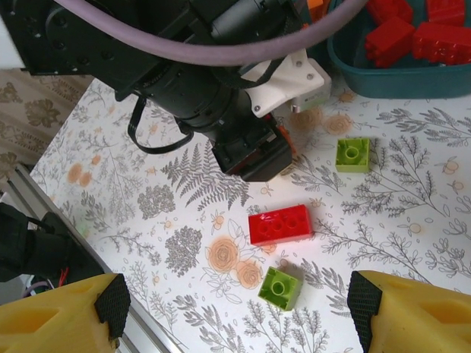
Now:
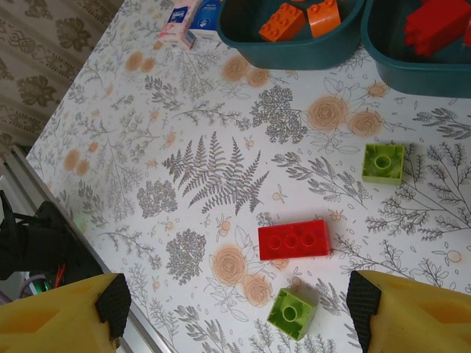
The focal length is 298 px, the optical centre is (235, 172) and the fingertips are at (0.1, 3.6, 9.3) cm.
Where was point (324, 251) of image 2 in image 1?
[306, 232]
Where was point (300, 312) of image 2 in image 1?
[287, 286]
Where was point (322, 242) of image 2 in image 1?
[304, 224]
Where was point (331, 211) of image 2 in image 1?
[312, 199]
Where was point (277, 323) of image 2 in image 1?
[267, 298]
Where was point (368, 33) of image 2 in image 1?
[334, 51]
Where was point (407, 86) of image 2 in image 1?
[370, 91]
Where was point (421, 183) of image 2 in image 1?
[385, 170]
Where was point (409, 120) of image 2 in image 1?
[373, 119]
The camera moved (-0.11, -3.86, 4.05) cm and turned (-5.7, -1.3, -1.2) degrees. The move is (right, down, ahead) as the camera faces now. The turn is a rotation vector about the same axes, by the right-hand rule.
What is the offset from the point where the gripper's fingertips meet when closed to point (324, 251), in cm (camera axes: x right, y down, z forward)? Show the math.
Match in image 1: (306, 232)
Lens distortion: small
Corrected for the turn = (306, 232) rotated by (5.7, 1.3, 1.2) degrees = (311, 203)
Disparity in y = 203 - 251 = -48 px
Pixels from centre = 203 - 172 = 31 px
Depth = (focal length · move down - pixels from centre · move ahead) / disparity = (298 · (-3.86) - 31 · 4.05) / (-48) = (-1150.28 - 125.55) / (-48) = -1275.83 / (-48) = 26.6 cm
Right of the camera = (x - centre x) · depth / focal length = (324 - 235) · 26.6 / 298 = 7.9 cm
Down from the camera = (y - centre y) · depth / focal length = (251 - 172) · 26.6 / 298 = 7.1 cm
From the fingertips = (right, down, depth) - fingertips = (7.9, 7.1, 26.6) - (0.1, 3.6, 9.3) = (7.8, 3.5, 17.3) cm
If I closed now, would that point be between the fingertips? no
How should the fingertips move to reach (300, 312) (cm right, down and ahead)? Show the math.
Match in image 1: (287, 286)
Lens distortion: small
Corrected for the turn = (287, 286) rotated by (5.7, 1.3, 1.2) degrees = (290, 255)
Disparity in y = 255 - 312 = -57 px
Pixels from centre = 255 - 172 = 83 px
Depth = (focal length · move down - pixels from centre · move ahead) / disparity = (298 · (-3.86) - 83 · 4.05) / (-57) = (-1150.28 - 336.15) / (-57) = -1486.43 / (-57) = 26.1 cm
Right of the camera ≈ 5.8 cm
Down from the camera ≈ 12.4 cm
From the fingertips = (right, down, depth) - fingertips = (5.8, 12.4, 26.1) - (0.1, 3.6, 9.3) = (5.7, 8.8, 16.8) cm
If I closed now, would that point be between the fingertips? no
